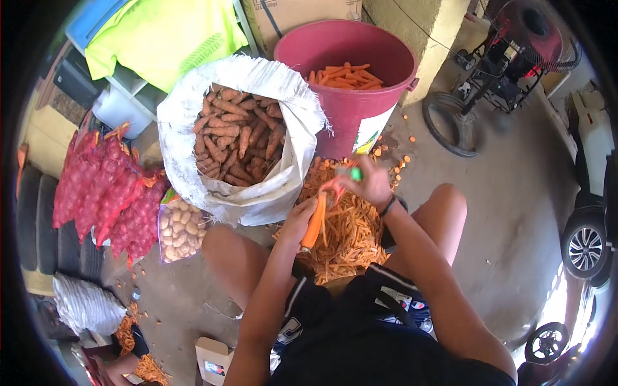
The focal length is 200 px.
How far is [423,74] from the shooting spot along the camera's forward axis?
0.779m

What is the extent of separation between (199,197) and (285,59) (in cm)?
58.9

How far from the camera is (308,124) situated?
531 millimetres

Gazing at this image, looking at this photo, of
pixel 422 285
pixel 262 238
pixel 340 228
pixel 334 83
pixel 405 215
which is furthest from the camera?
pixel 262 238

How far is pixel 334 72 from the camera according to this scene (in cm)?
75.2

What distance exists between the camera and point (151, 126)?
0.662 meters

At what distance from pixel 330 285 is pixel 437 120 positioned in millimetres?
1139

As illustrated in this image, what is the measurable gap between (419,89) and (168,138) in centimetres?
124.9

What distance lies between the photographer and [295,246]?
416mm

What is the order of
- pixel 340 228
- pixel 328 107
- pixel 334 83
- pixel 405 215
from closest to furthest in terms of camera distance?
pixel 405 215, pixel 328 107, pixel 340 228, pixel 334 83

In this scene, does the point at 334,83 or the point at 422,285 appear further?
the point at 334,83

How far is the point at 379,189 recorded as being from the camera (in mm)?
423

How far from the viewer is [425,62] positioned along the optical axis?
684 mm

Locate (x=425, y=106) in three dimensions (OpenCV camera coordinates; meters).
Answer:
(0.702, -0.598, 1.044)

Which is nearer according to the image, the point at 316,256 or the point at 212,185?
the point at 212,185

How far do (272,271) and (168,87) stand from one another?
89.9 cm

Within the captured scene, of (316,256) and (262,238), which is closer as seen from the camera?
(316,256)

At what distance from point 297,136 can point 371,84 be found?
49.5cm

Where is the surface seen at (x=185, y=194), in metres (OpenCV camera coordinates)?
(-0.374, -0.013, 0.473)

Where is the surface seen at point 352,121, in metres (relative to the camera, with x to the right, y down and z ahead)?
(0.109, -0.244, 0.584)

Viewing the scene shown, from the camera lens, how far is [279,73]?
0.426 m

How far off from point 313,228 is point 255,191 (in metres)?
0.202

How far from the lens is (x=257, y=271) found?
432 mm
